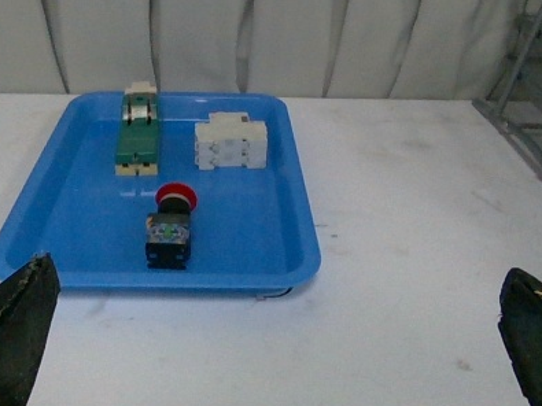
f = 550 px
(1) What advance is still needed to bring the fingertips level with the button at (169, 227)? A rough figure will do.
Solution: 29 cm
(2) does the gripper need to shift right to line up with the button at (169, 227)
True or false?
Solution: false
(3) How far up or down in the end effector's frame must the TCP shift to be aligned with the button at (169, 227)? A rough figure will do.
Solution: down: 22 cm
